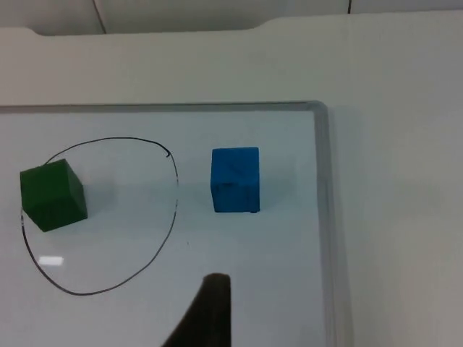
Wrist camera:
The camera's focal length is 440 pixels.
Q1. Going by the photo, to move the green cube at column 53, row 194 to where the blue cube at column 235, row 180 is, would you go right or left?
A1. right

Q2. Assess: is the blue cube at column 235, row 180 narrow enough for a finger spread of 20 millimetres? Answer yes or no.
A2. No.

